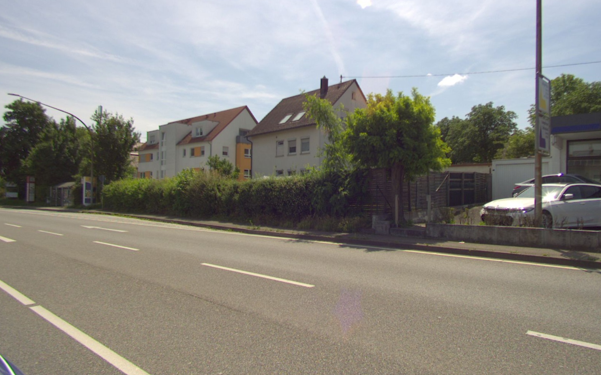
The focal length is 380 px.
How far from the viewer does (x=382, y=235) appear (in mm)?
11382

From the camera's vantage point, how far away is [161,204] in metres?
24.7

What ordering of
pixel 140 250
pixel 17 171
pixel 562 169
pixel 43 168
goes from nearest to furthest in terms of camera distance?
pixel 140 250
pixel 562 169
pixel 43 168
pixel 17 171

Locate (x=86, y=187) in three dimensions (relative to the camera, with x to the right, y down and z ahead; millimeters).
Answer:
(-20986, -25, 38451)

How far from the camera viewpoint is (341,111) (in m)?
13.7

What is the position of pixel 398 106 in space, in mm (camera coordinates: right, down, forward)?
(2938, -2359, 11282)

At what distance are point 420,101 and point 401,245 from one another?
5.37 m

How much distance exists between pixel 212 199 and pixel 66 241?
23.3 ft

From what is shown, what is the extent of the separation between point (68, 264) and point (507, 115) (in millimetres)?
44286

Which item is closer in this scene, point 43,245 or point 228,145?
point 43,245

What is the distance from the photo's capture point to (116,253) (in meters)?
9.76

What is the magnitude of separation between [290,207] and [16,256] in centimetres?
806

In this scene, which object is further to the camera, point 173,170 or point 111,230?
point 173,170

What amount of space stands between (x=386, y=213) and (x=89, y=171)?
126ft

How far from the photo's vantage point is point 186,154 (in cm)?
5443

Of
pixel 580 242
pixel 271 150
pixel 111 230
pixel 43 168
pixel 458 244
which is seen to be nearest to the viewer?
pixel 580 242

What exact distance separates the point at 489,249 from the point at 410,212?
5.22 metres

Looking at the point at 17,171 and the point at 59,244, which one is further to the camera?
the point at 17,171

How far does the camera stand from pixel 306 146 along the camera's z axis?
1365 inches

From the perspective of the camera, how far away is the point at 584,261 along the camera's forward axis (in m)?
6.82

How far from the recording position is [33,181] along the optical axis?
49804 millimetres

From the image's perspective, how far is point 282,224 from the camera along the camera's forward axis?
14.5 m

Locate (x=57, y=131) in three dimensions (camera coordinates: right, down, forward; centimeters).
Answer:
(-2972, -673, 4809)
